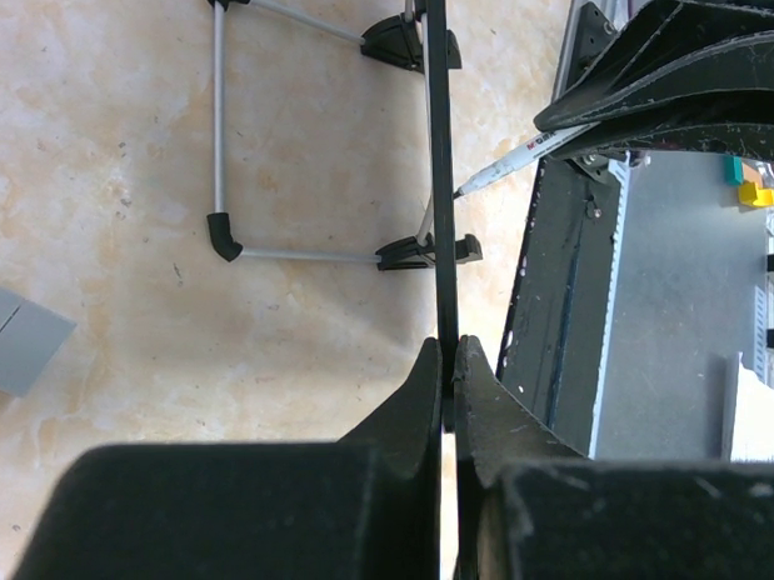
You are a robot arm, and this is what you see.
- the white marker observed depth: 0.262 m
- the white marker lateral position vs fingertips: right 0.046 m
